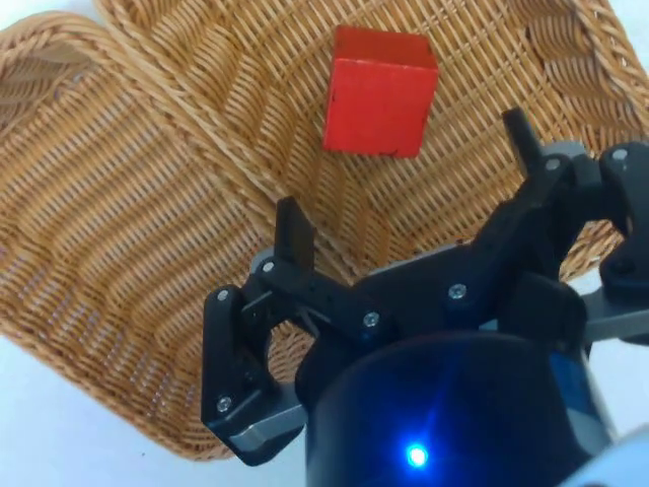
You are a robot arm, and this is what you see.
How broad is the cube, in m?
=> 0.052
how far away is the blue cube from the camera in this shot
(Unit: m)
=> not in frame
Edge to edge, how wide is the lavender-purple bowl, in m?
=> no lavender-purple bowl visible
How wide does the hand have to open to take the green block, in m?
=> green block not found
